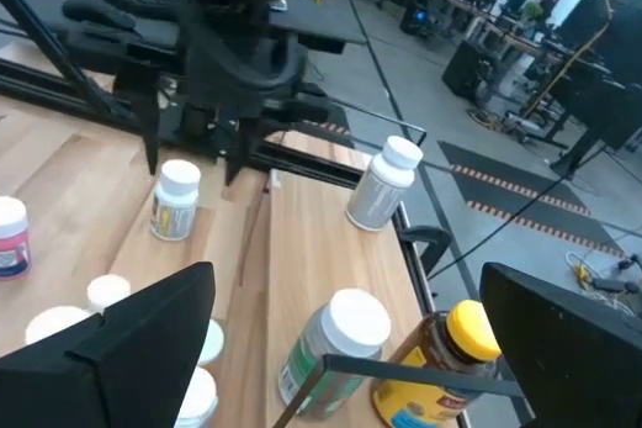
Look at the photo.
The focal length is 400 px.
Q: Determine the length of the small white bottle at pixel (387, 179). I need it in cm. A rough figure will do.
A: 14 cm
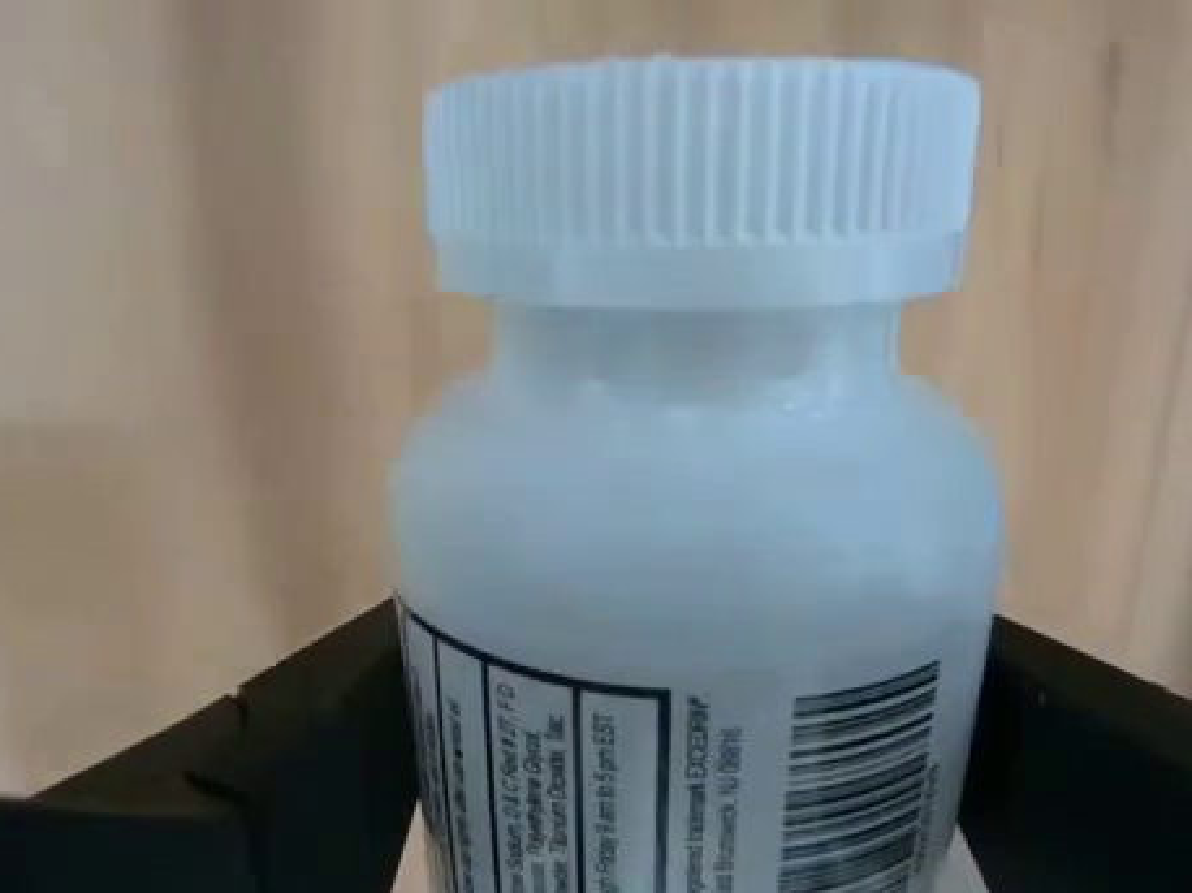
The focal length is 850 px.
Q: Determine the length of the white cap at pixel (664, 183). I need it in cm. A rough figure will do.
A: 5 cm
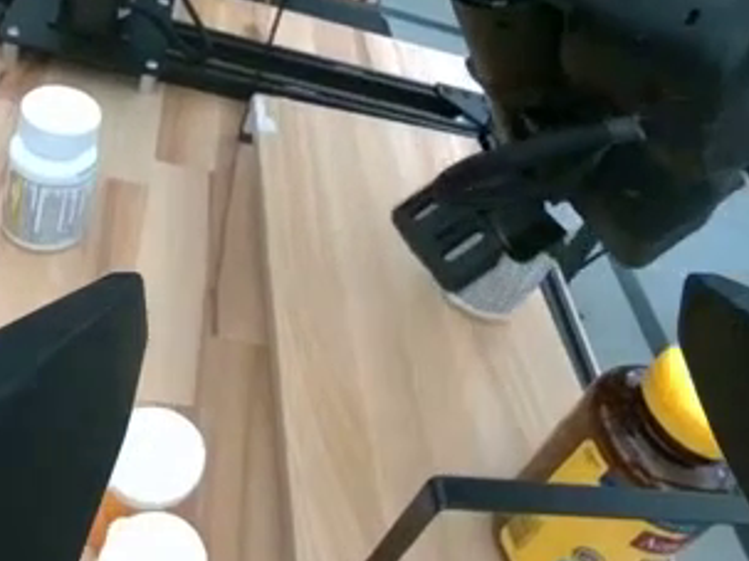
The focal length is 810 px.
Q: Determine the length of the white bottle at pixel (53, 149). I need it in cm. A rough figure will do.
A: 10 cm
